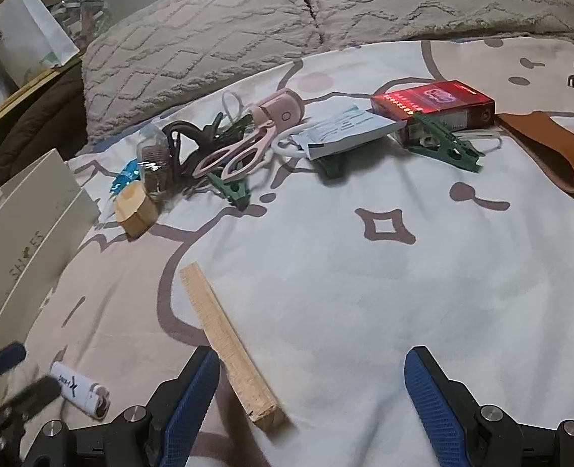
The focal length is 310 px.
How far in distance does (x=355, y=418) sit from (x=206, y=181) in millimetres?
226

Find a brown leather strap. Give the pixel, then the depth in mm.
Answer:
[563, 153], 121 mm

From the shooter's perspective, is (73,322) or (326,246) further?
(73,322)

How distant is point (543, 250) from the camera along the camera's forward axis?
108 mm

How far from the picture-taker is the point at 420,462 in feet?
0.244

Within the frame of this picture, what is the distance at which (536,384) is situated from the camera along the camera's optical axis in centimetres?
7.3

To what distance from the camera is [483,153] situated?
0.172 m

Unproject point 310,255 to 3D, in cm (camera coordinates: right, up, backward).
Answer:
(1.2, -1.1, -15.9)

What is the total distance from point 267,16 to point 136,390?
69.1 centimetres

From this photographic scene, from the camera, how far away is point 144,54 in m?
0.617

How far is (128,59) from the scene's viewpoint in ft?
2.059

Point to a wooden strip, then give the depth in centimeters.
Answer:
(230,344), 12.6 centimeters

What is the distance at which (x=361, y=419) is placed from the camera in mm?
93

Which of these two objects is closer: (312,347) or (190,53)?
(312,347)

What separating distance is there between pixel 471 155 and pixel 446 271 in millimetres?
92

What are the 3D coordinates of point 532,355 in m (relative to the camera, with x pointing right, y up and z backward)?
(0.090, -0.043, -0.081)

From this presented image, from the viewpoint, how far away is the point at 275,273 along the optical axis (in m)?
0.160

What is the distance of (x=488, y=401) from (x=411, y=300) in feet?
0.175

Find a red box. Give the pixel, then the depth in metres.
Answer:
(434, 105), 0.195 metres

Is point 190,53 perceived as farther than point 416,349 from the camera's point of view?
Yes
